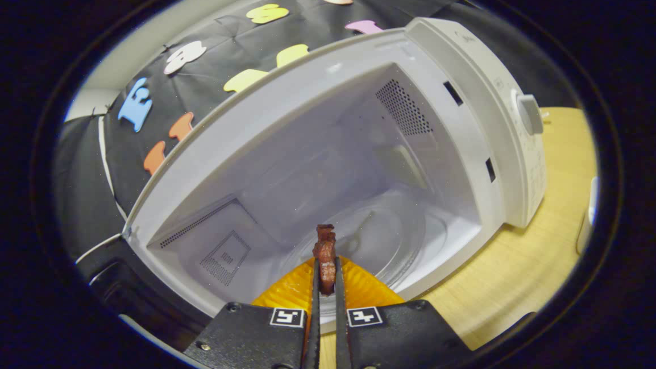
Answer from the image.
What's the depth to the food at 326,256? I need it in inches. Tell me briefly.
About 5 in from the camera.
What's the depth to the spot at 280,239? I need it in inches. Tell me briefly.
About 15 in from the camera.
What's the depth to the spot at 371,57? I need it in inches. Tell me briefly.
About 4 in from the camera.
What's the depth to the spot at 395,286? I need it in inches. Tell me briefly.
About 6 in from the camera.
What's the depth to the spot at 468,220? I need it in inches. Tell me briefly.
About 5 in from the camera.
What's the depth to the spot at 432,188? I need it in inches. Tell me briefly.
About 7 in from the camera.
